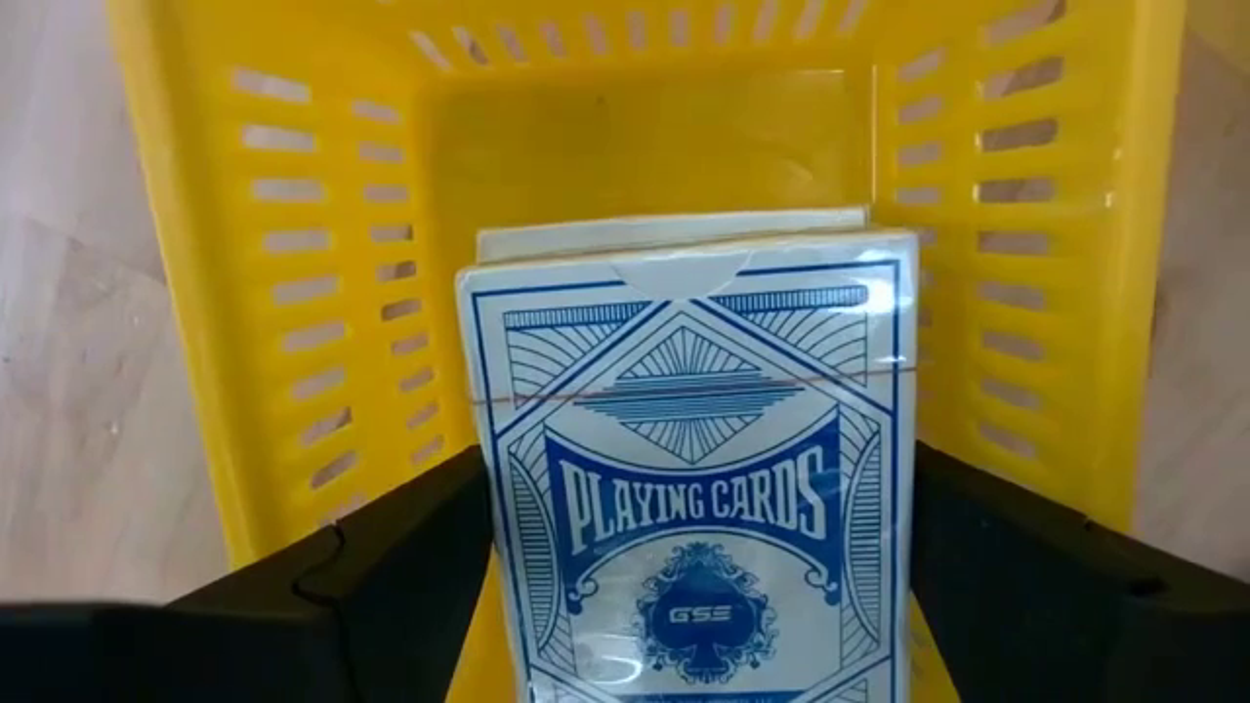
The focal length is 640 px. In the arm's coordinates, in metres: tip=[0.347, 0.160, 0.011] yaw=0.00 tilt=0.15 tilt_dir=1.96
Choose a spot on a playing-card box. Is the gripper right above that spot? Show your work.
Playing-card box: at (696, 487)
Where the gripper would land: (689, 467)
Error right in the picture ≈ 0.000 m
Error up in the picture ≈ 0.004 m
Picture right, in the arm's axes = (cos(yaw), sin(yaw)) = (cos(0.00), sin(0.00)) = (1.000, 0.000)
Picture up, in the arm's axes = (-sin(yaw), cos(yaw)) = (0.000, 1.000)
Move = error right × picture right + error up × picture up = 0.000 × (1.000, 0.000) + 0.004 × (0.000, 1.000) = (0.000, 0.004) m
Target = tip + move = (0.347, 0.160) + (0.000, 0.004) = (0.347, 0.164) m
Length of the move = √(0.000² + 0.004²) = 0.004 m
Lined up (within 0.02 m)? 0.004 < 0.02, so yes
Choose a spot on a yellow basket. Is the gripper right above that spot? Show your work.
Yellow basket: at (293, 293)
Where the gripper would land: (689, 467)
Error right in the picture ≈ -0.057 m
Error up in the picture ≈ 0.032 m
Picture right, in the arm's axes = (cos(yaw), sin(yaw)) = (cos(0.00), sin(0.00)) = (1.000, 0.000)
Picture up, in the arm's axes = (-sin(yaw), cos(yaw)) = (0.000, 1.000)
Move = error right × picture right + error up × picture up = -0.057 × (1.000, 0.000) + 0.032 × (0.000, 1.000) = (-0.057, 0.032) m
Target = tip + move = (0.347, 0.160) + (-0.057, 0.032) = (0.290, 0.192) m
Length of the move = √((-0.057)² + 0.032²) = 0.065 m
Lined up (within 0.02 m)? 0.065 ≥ 0.02, so no
